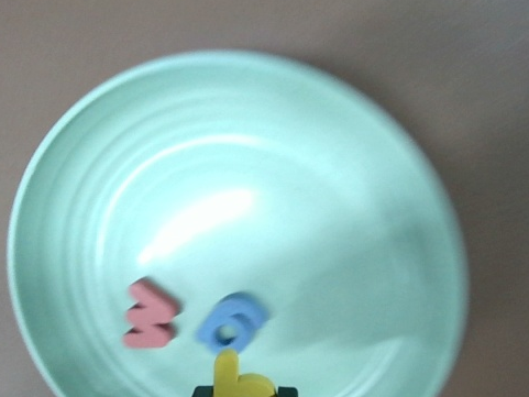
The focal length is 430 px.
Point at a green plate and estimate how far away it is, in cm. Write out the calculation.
Location: (248, 160)
Opposite edges: (8, 248), (464, 257)
Apparent span = √((464 − 8)² + (257 − 248)²) = 456 px
Physical span ≈ 19.4 cm
Distance = focal length × physical span ÷ apparent span = 430 × 19.4 ÷ 456 = 18.3 cm
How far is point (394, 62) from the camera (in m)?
0.17
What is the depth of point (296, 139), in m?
0.18
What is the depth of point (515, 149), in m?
0.18
